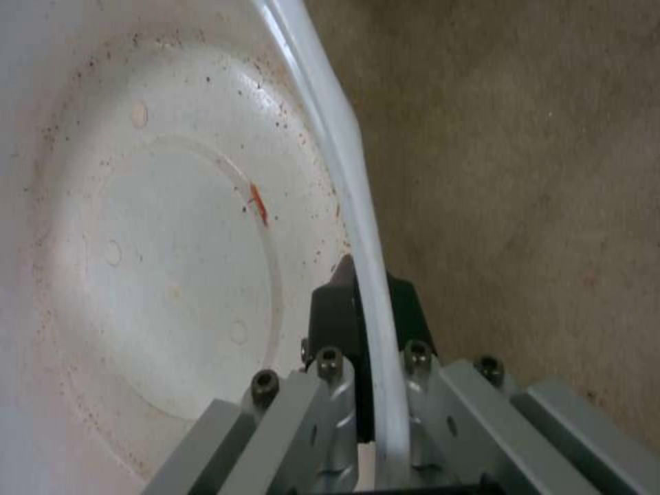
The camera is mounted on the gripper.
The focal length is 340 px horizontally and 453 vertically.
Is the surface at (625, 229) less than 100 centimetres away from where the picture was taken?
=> yes
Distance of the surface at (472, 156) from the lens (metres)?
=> ~0.630 metres
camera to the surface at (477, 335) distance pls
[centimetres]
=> ~65.9 centimetres
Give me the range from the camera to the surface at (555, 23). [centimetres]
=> ~57.4 centimetres
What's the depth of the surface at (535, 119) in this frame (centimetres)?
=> ~60.0 centimetres
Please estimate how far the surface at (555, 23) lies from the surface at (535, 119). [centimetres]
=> ~12.2 centimetres
